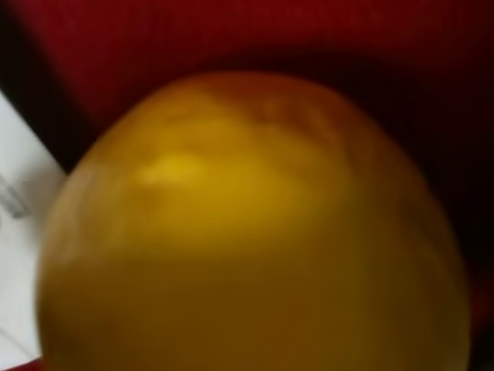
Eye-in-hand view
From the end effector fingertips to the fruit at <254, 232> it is 1.1 inches.
